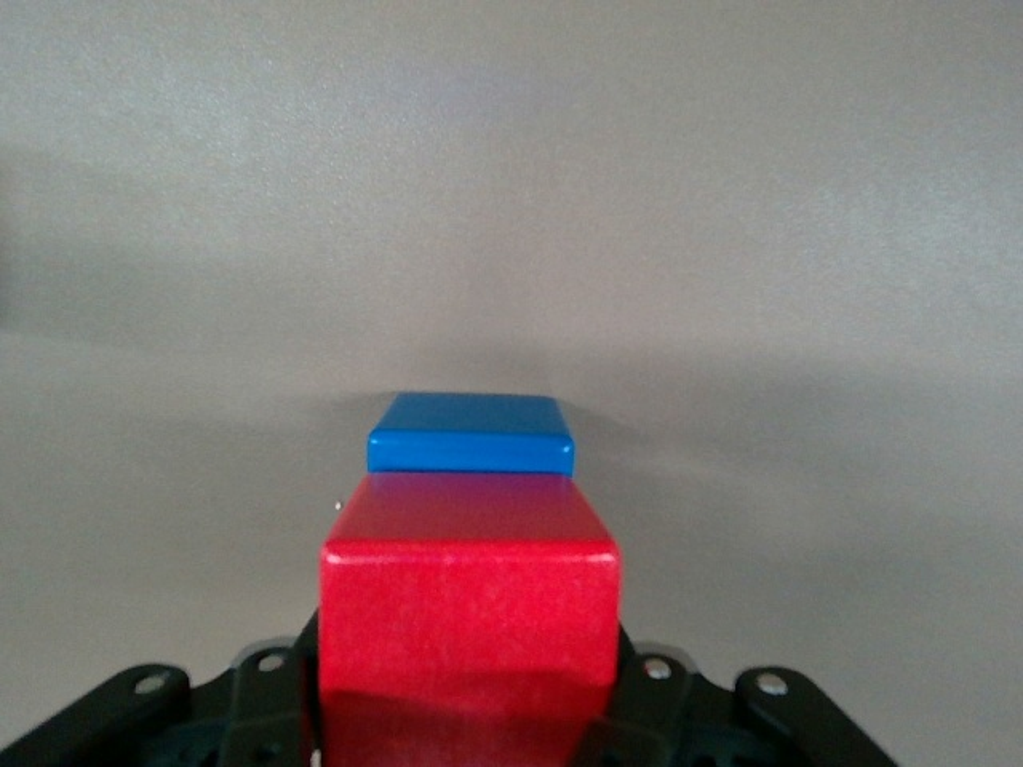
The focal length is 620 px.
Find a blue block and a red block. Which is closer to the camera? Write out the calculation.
Blue block: pixel (427, 432), depth: about 14.9 cm
Red block: pixel (470, 587), depth: about 10.5 cm
Compare the depths: 10.5 < 14.9
Answer: red block
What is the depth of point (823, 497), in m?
0.200
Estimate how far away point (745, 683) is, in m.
0.107
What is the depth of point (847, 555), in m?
0.204
